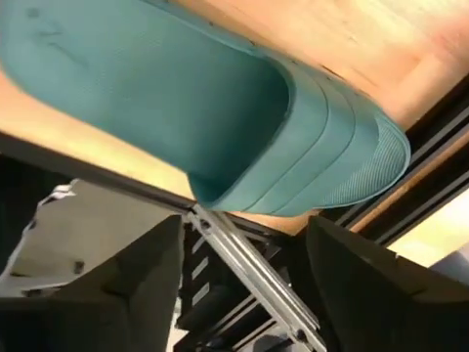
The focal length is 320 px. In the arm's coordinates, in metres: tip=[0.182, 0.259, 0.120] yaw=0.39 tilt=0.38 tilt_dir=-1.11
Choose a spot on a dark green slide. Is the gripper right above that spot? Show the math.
Dark green slide: at (102, 48)
Going straight down, the gripper lands at: (235, 70)
Error right in the image ≈ -0.078 m
Error up in the image ≈ 0.018 m
Image right, in the arm's axes = (cos(yaw), sin(yaw)) = (cos(0.39), sin(0.39)) = (0.925, 0.380)
Image up, in the arm's axes = (-sin(yaw), cos(yaw)) = (-0.380, 0.925)
Move = error right · image right + error up · image up = -0.078 · (0.925, 0.380) + 0.018 · (-0.380, 0.925) = (-0.079, -0.013) m
Goal = tip + move = (0.182, 0.259) + (-0.079, -0.013) = (0.103, 0.246) m
Length of the move = √((-0.079)² + (-0.013)²) = 0.080 m
Lined up (within 0.02 m)? 0.080 ≥ 0.02, so no
